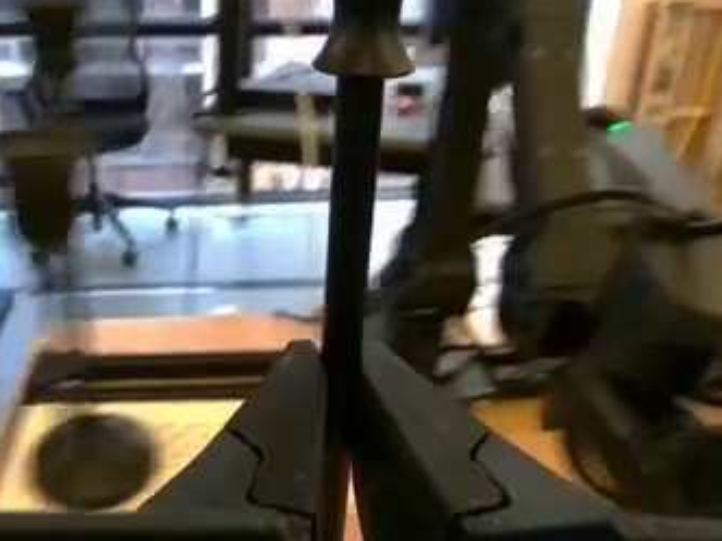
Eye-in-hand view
how far apart point (240, 133) and point (246, 127)
Give it in cm.
Answer:
1.4 cm
does the camera sit more than 50 cm from point (216, 426)
Return a boolean.
Answer:
False
What's the camera depth reading for point (629, 489), in cm?
Answer:
37.6 cm
Find the distance between point (446, 483) and the camera. Give it in cm.
Answer:
6.6 cm
Tell me if point (246, 127) is beyond 200 cm from the camera. Return a boolean.
Answer:
False
